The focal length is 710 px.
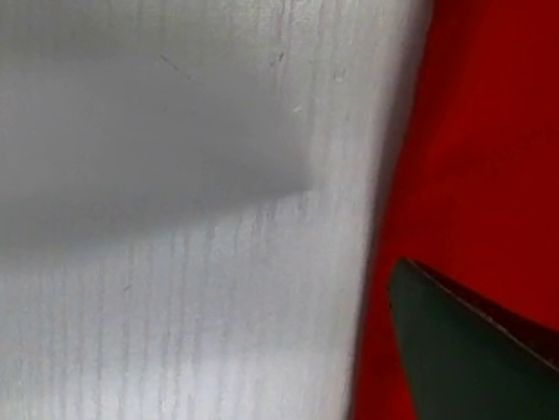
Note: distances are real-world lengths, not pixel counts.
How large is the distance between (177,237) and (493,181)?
79 millimetres

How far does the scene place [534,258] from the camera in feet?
0.656

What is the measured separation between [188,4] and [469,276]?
0.102m

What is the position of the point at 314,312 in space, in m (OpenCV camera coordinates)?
(0.008, 0.027, 0.193)

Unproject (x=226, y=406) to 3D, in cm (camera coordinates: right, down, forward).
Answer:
(-1.6, 5.3, 19.7)

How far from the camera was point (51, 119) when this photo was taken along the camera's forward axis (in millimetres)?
150

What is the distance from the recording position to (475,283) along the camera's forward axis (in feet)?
0.649

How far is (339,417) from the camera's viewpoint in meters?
0.211

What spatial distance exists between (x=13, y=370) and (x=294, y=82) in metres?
0.098

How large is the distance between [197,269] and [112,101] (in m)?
0.048

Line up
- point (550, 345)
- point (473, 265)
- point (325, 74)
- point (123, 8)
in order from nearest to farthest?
point (550, 345) < point (123, 8) < point (325, 74) < point (473, 265)

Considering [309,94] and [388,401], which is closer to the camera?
[309,94]

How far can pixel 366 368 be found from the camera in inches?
8.00

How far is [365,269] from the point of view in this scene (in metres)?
0.192

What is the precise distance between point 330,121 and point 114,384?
8.6cm

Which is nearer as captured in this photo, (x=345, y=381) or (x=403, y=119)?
(x=403, y=119)

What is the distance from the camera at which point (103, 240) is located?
16.5 centimetres

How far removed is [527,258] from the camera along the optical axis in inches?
7.84

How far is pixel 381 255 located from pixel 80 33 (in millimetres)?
94

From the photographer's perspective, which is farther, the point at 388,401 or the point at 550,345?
the point at 388,401

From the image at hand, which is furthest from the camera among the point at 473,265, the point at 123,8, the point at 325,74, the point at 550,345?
the point at 473,265

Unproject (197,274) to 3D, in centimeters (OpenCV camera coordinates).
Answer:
(-2.1, 1.6, 17.7)

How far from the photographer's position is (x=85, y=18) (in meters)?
0.143
